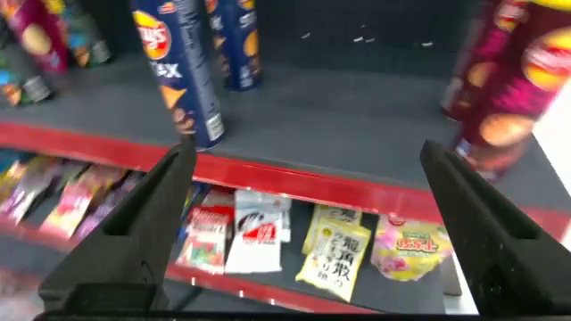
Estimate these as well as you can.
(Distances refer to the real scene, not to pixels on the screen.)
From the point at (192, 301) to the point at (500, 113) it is 1.085 m.
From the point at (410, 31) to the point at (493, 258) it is 0.539 m.
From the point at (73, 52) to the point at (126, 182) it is 0.431 m.
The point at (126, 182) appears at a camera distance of 0.940 m.
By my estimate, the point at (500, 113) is 0.292 m from the camera.
